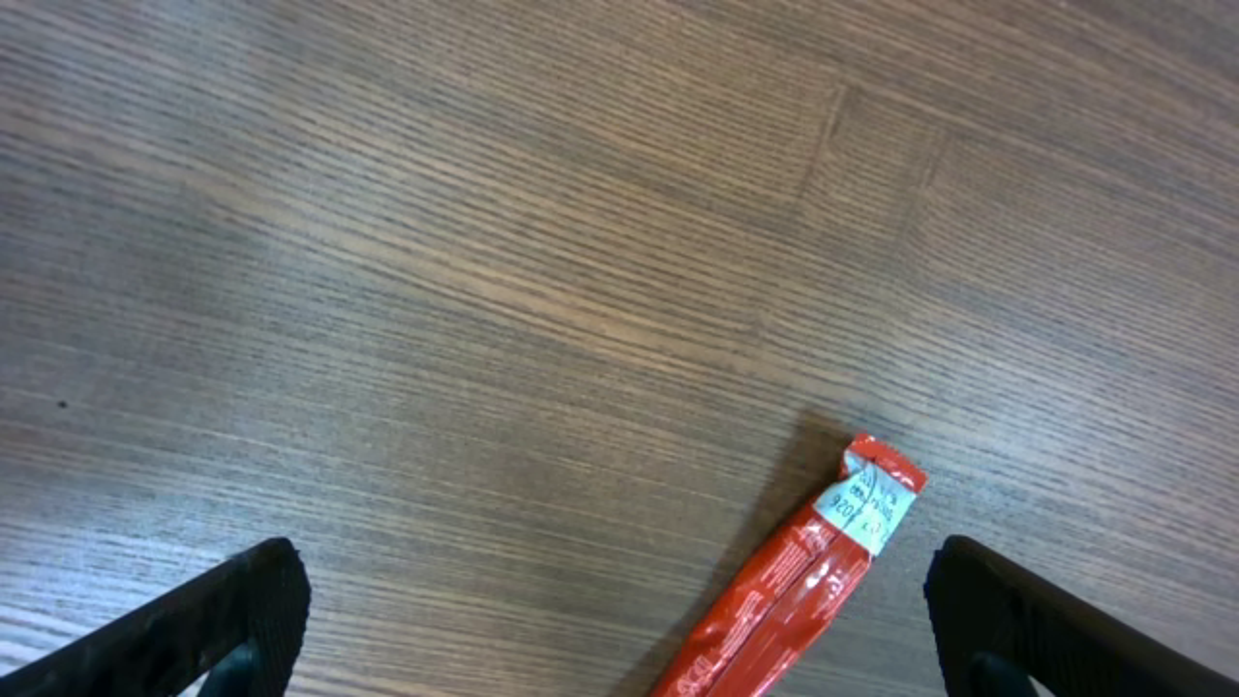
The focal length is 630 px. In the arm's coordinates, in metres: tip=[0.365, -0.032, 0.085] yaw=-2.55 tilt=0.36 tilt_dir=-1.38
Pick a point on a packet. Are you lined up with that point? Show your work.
Packet: pixel (794, 589)
Going straight down, the gripper lands at: (572, 421)
Gap right in the image ≈ 0.069 m
Gap up in the image ≈ -0.053 m
Image right, in the arm's axes = (cos(yaw), sin(yaw)) = (cos(-2.55), sin(-2.55)) = (-0.830, -0.558)
Image up, in the arm's axes = (-sin(yaw), cos(yaw)) = (0.558, -0.830)
Move = gap right * image right + gap up * image up = 0.069 * (-0.830, -0.558) + (-0.053) * (0.558, -0.830) = (-0.087, 0.005) m
New position = tip + move = (0.365, -0.032) + (-0.087, 0.005) = (0.278, -0.027) m
Distance to move = sqrt((-0.087)^2 + 0.005^2) = 0.087 m
Lined up (within 0.02 m)? 0.087 >= 0.02, so no
